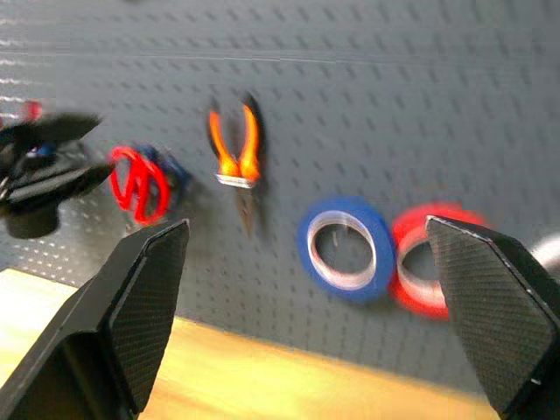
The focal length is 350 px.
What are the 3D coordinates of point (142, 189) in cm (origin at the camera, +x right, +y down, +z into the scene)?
(-15.2, -1.9, 38.6)

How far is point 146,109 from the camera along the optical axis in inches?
16.39

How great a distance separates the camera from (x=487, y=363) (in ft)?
0.250

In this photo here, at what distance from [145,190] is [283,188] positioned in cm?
15.6

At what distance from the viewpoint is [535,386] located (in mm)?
63

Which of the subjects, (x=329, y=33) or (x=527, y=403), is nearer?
(x=527, y=403)

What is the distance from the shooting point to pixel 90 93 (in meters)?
0.435

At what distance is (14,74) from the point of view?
0.466 meters

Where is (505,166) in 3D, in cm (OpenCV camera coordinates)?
(20.7, -3.6, 31.4)

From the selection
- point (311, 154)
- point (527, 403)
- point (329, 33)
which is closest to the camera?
point (527, 403)

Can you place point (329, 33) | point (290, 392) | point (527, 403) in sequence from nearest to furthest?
point (527, 403)
point (329, 33)
point (290, 392)

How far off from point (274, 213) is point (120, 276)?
0.348m

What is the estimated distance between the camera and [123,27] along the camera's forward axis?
0.384 metres

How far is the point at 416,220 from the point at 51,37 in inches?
18.79

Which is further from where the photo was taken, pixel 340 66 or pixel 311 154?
pixel 311 154

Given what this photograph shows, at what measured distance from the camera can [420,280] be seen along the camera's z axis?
367 millimetres

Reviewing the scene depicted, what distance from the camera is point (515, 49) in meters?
0.279

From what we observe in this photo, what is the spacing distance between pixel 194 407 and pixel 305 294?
19.6cm

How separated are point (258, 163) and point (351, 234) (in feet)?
0.432

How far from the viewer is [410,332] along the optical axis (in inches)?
16.47

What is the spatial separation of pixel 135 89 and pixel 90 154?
12.8cm

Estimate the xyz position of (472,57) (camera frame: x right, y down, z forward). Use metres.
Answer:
(0.164, -0.125, 0.290)

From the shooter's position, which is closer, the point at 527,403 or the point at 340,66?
the point at 527,403
